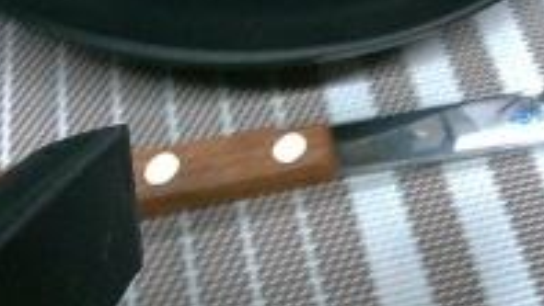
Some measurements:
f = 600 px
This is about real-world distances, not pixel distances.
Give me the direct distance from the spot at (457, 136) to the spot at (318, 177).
1.4 in.
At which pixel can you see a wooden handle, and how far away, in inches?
(233, 164), 5.2 in
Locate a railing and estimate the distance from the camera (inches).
I can't spot any railing.
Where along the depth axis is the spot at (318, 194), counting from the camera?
5.4 in.
